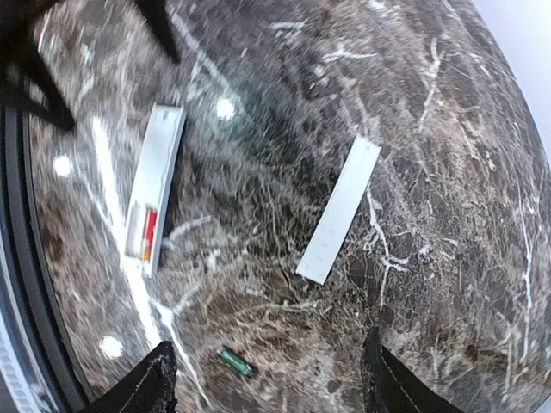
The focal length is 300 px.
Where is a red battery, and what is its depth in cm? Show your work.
Pixel: (151, 214)
Endpoints: (144, 260), (152, 209)
Apparent size = sqrt((152 - 144)^2 + (260 - 209)^2) = 52 px
Physical size: about 4.3 cm
Depth = focal length * physical size / apparent size = 300 * 4.3 / 52 = 24.8 cm
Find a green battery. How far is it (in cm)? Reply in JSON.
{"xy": [226, 354], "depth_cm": 23.9}
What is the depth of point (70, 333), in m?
0.23
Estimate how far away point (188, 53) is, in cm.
27.9
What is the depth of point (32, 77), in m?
0.13
